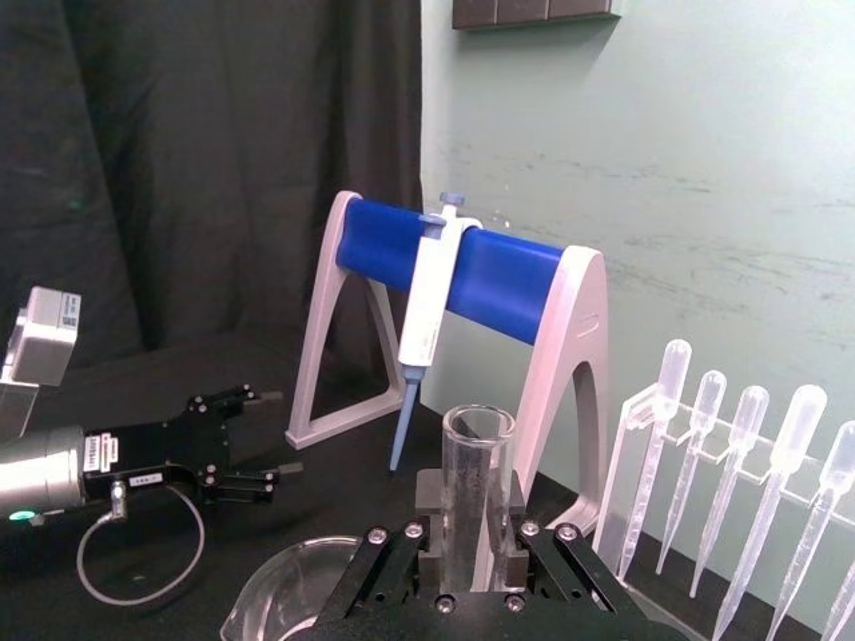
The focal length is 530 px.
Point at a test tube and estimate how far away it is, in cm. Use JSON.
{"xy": [476, 430], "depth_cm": 14.0}
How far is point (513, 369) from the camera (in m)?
0.944
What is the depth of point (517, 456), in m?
0.381
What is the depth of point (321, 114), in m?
0.814
